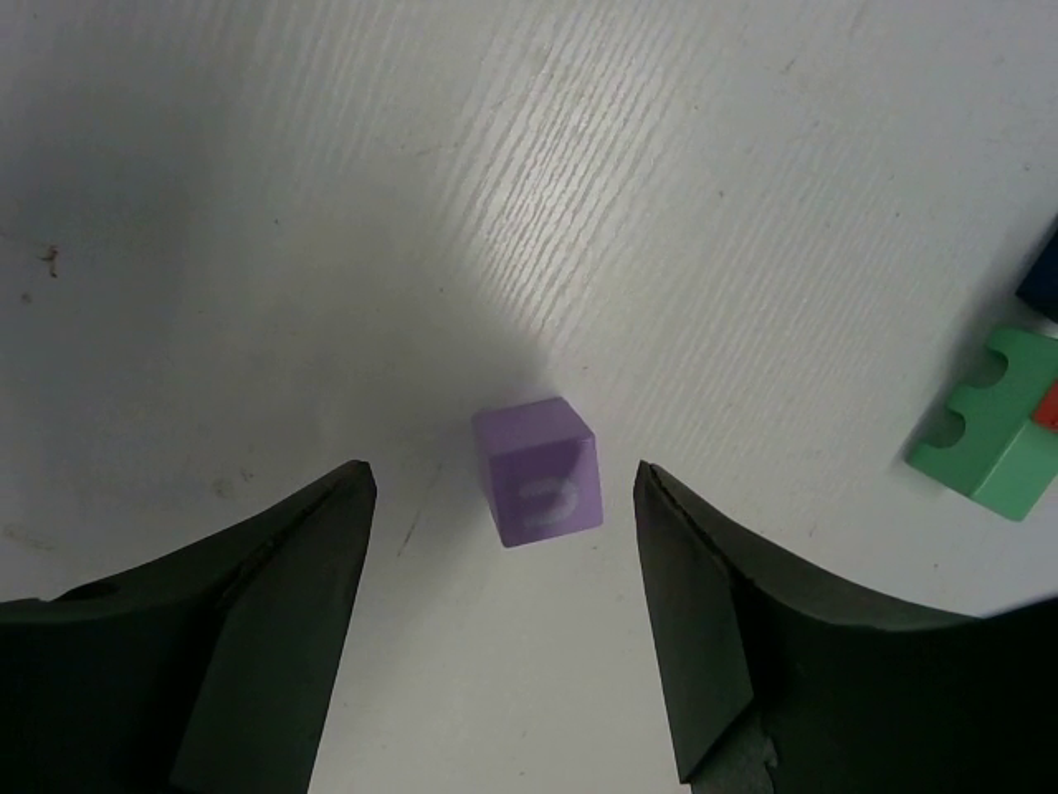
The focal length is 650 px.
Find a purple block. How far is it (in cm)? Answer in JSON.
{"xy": [538, 459], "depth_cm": 17.2}
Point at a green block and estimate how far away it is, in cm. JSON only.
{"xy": [1000, 463], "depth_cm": 21.2}
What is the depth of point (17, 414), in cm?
16.6
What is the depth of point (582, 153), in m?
0.177
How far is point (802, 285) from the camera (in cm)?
20.6
